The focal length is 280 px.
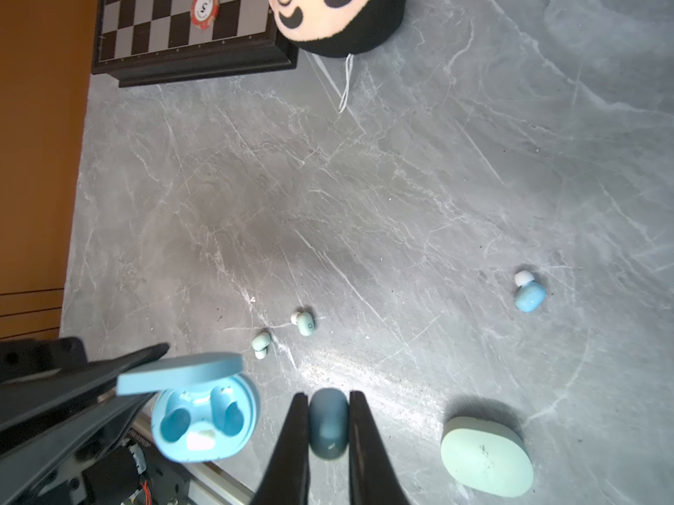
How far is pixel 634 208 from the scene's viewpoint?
196mm

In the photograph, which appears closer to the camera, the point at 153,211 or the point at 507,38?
the point at 507,38

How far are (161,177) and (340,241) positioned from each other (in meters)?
0.279

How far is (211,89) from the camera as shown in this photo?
34.5 cm

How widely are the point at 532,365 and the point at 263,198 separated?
284mm

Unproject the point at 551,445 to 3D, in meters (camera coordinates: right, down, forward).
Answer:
(0.157, 0.133, 0.216)

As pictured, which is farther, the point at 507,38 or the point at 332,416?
the point at 507,38

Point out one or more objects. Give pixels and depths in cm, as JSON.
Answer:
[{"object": "charging case", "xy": [220, 453], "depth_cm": 14.9}, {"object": "grey counter", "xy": [415, 196], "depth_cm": 25.1}]

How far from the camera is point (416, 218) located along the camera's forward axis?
25.1 centimetres

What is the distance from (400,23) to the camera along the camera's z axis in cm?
23.8

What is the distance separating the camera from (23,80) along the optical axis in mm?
421

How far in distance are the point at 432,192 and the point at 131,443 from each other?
499 millimetres

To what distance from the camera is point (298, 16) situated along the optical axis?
0.218 m

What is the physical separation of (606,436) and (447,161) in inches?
8.48

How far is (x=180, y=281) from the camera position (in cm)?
36.7

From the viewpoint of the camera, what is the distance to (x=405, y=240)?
0.836 ft

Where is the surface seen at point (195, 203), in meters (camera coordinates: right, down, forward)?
(-0.181, -0.059, 0.356)

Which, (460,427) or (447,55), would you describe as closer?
(460,427)
